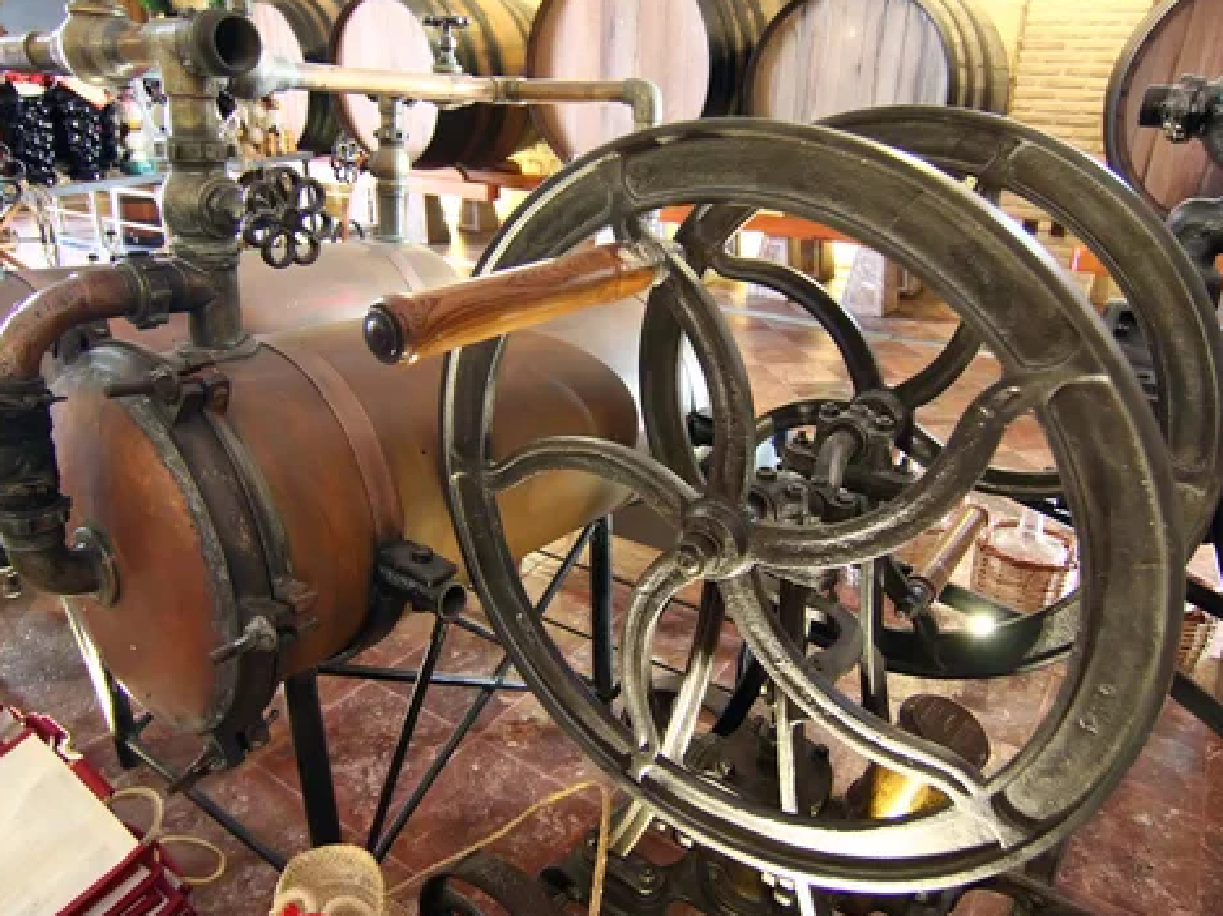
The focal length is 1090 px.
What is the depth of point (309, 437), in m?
1.44
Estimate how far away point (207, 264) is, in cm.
150.1
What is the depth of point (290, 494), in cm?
139.2
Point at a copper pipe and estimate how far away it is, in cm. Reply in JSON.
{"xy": [32, 418], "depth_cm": 139.4}
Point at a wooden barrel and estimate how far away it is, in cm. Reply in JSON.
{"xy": [874, 50], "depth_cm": 323.1}
